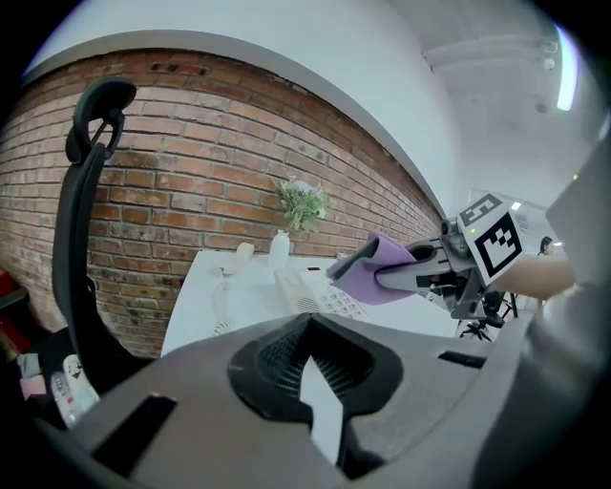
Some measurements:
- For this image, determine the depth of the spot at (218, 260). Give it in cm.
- 42.0 cm.
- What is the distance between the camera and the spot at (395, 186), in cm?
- 89.0 cm.
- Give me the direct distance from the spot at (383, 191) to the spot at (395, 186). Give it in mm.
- 166 mm.
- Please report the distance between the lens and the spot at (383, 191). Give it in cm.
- 83.3 cm.
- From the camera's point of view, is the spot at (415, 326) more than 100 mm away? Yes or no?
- Yes.
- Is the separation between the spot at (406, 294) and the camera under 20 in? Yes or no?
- Yes.
